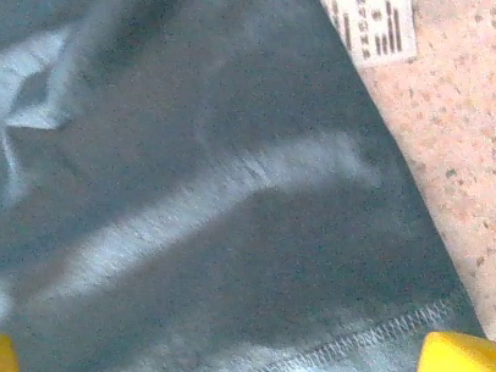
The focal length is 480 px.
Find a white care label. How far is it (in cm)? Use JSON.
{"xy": [373, 22], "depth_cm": 17.1}
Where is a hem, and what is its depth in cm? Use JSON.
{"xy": [306, 360], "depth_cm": 17.0}
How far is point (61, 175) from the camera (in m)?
0.211
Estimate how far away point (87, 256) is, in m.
0.204
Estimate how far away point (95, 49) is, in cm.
20.9
